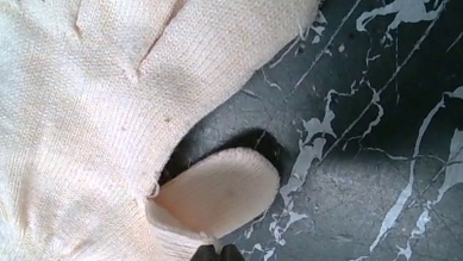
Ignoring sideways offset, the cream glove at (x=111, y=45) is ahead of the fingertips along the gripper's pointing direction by 2 inches.
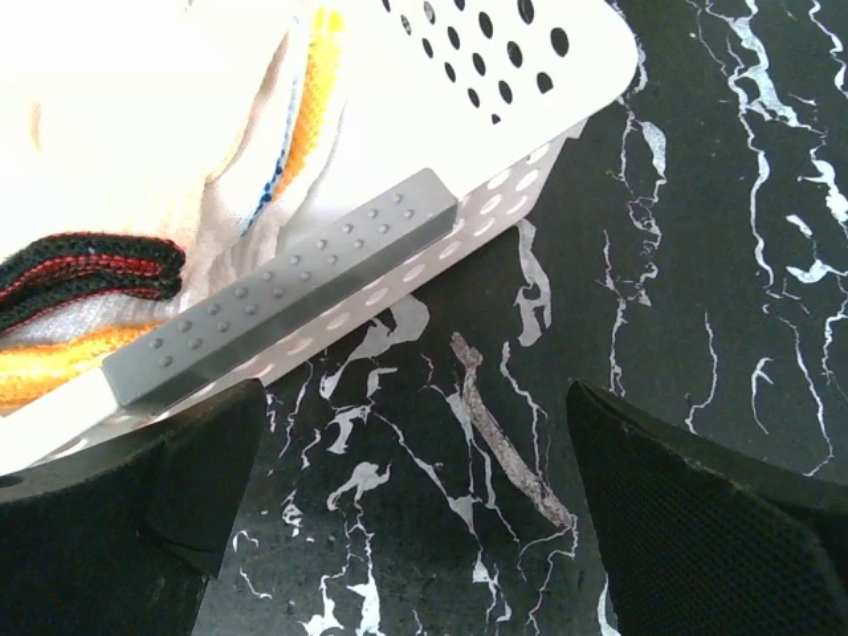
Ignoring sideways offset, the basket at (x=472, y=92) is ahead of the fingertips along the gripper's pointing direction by 4 inches.
